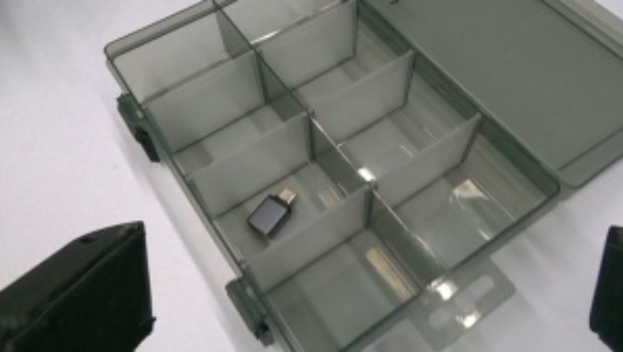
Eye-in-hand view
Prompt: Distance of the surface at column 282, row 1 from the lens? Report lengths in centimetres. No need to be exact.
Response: 27 centimetres

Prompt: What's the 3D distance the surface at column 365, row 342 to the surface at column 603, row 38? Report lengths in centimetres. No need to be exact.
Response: 24 centimetres

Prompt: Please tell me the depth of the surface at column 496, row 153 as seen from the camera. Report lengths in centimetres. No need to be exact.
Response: 21 centimetres

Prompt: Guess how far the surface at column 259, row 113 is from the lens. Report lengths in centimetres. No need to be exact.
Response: 26 centimetres

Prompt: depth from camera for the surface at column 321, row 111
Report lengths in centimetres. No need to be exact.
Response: 22 centimetres

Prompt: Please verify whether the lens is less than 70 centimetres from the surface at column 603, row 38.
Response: yes

